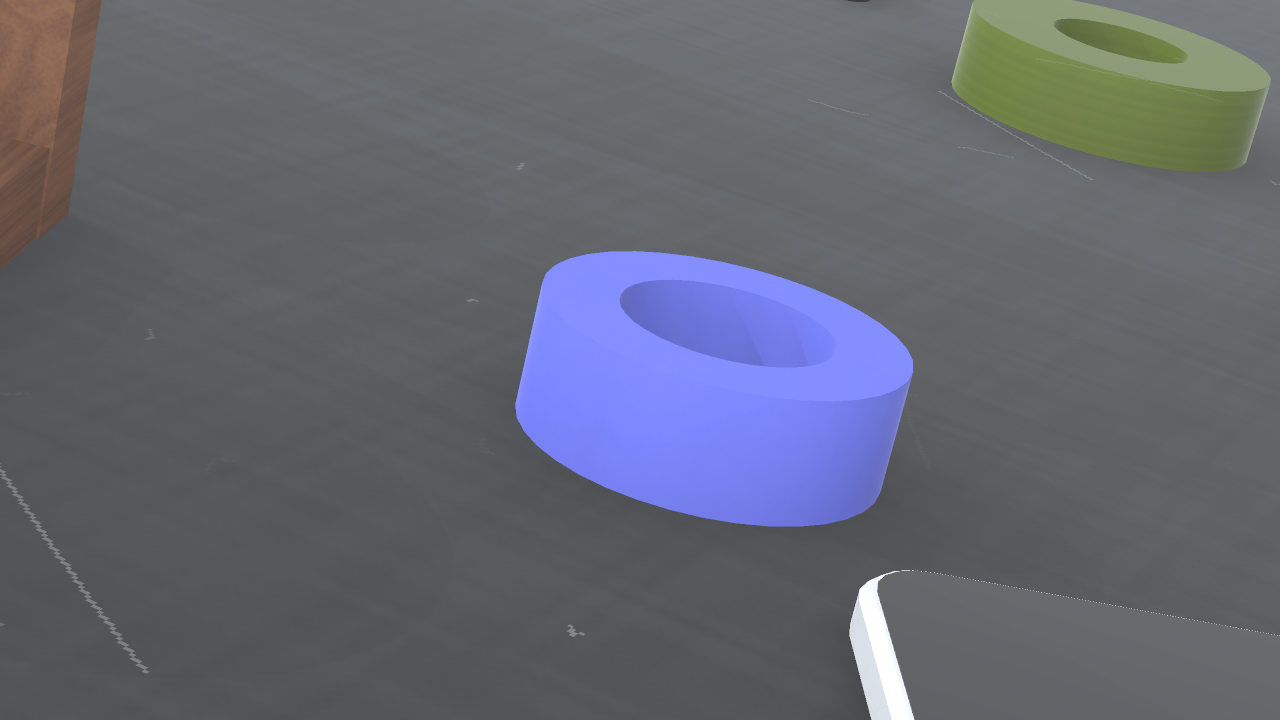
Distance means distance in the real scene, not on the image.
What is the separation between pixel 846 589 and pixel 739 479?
0.87 inches

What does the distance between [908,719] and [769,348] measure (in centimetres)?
10.6

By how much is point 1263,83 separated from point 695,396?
30.0 centimetres

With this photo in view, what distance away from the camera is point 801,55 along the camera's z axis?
649 millimetres

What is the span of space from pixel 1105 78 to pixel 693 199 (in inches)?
5.30

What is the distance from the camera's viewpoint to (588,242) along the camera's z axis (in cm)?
48.6

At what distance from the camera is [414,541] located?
14.08 inches

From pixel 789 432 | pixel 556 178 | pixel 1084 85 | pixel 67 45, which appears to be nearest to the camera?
pixel 789 432

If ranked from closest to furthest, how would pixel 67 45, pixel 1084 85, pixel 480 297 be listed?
pixel 67 45
pixel 480 297
pixel 1084 85

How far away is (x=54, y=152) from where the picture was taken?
0.425 m

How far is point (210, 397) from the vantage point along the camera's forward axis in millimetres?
386

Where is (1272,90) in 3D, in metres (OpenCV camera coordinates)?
(0.163, -0.069, 0.727)

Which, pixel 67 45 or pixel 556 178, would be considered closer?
pixel 67 45

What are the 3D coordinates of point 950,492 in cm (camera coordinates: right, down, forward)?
(4.6, 1.9, 41.4)

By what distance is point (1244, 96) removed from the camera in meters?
0.628

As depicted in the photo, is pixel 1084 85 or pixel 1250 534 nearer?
pixel 1250 534

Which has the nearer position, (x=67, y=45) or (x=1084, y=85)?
(x=67, y=45)

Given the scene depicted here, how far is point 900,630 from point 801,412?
0.046 m

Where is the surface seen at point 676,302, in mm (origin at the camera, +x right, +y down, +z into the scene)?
(5, -9, 418)

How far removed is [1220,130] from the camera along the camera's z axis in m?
0.627

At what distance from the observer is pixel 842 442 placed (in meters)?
0.388

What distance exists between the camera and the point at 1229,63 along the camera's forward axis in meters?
0.652
